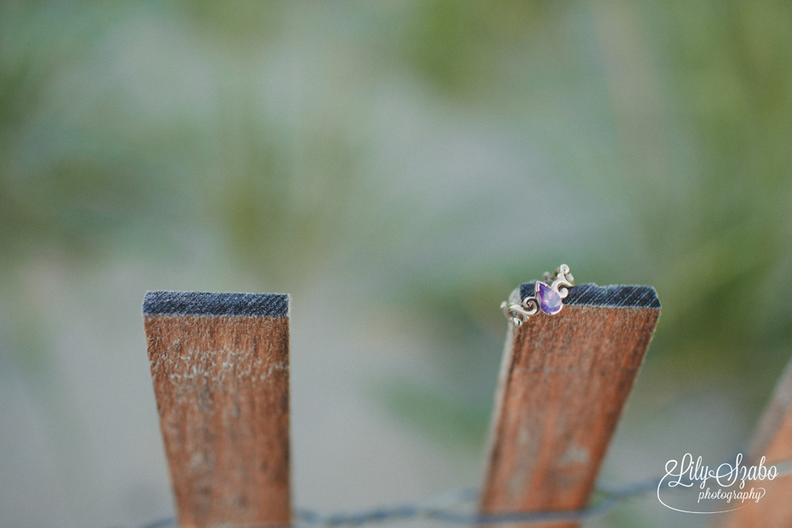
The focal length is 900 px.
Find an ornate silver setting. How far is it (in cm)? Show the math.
Location: (542, 297)
Edges: (508, 320), (572, 276)
Apparent size = √((572 - 508)² + (320 - 276)²) = 78 px
True size ≈ 2.0 cm
Distance = focal length · true size / apparent size = 900 · 2.0 / 78 = 23.1 cm
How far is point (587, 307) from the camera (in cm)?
24.0
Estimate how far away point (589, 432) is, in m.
0.279
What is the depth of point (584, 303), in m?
0.239
